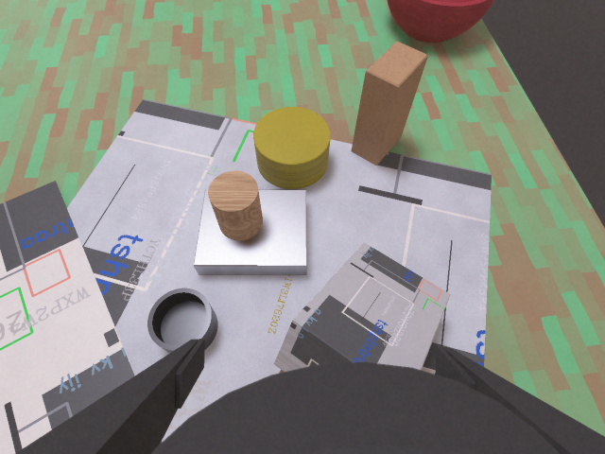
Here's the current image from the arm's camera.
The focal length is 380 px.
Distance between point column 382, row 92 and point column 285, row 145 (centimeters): 6.9 cm
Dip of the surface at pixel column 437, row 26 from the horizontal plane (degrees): 73 degrees
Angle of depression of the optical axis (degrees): 60 degrees
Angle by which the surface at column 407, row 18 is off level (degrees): 71 degrees
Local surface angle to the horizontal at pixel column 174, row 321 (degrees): 0 degrees
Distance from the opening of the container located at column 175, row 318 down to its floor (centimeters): 1.4 cm
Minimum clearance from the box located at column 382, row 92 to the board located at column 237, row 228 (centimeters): 5.6 cm
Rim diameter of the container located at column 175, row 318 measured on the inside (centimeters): 2.9 cm
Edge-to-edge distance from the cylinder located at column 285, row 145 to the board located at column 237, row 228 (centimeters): 1.0 cm
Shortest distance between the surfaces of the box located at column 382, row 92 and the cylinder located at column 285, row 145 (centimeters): 1.9 cm
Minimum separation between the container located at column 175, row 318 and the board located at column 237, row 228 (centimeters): 1.6 cm
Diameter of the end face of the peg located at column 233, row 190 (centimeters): 2.7 cm
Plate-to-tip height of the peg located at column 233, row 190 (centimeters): 3.3 cm
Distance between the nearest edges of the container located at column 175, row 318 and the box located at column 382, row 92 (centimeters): 15.0 cm
